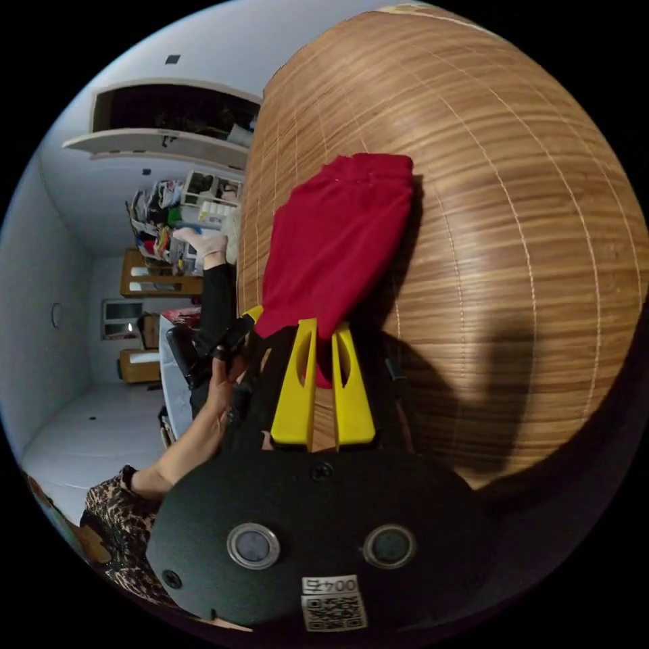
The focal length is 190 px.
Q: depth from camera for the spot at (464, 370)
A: Maybe 12.9 centimetres.
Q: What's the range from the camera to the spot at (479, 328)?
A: 11.9 centimetres, roughly.
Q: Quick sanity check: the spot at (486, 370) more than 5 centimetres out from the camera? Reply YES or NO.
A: YES
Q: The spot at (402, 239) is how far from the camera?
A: Somewhere near 15.8 centimetres.
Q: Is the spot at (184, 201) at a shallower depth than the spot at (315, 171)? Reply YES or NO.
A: NO
